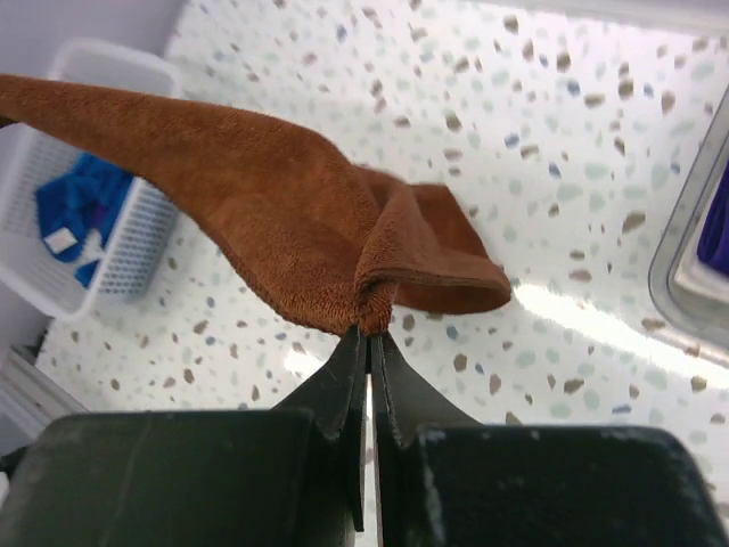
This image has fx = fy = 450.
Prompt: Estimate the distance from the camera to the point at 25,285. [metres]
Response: 0.59 m.

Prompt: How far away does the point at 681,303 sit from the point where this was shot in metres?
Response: 0.41 m.

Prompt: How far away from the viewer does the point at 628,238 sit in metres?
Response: 0.43 m.

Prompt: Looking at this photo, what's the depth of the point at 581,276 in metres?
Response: 0.44 m.

